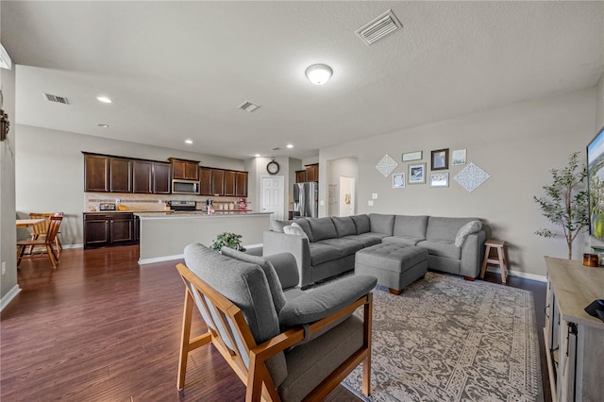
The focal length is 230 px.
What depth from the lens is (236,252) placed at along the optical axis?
1271 millimetres

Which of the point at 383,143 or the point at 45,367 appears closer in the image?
the point at 45,367

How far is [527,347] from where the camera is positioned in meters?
1.74

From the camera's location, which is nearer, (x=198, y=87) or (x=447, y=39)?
(x=447, y=39)

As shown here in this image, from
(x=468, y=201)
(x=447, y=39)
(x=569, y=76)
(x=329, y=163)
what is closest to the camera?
(x=447, y=39)

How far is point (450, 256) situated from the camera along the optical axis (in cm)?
336

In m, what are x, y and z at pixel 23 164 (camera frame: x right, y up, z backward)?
(-5.85, 0.76, -4.72)

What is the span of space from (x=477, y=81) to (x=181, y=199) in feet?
23.6

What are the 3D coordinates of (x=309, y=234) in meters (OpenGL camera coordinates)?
(0.11, -0.54, -3.64)

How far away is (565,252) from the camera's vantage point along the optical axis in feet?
10.1

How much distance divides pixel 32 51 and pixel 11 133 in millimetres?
979

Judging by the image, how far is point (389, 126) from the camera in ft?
14.9

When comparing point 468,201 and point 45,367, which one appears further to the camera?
point 468,201

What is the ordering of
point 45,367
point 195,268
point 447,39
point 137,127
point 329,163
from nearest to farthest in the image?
point 195,268 < point 45,367 < point 447,39 < point 137,127 < point 329,163

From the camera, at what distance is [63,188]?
5.14m

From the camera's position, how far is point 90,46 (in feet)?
7.08

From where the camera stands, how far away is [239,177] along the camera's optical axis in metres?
7.88

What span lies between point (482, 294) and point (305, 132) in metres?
4.03

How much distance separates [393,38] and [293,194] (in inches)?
238

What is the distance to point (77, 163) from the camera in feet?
17.4

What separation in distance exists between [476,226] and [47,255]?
6.91 meters

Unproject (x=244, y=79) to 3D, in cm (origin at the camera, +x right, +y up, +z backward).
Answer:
(-70, 148, -275)

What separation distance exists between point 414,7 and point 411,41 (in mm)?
387
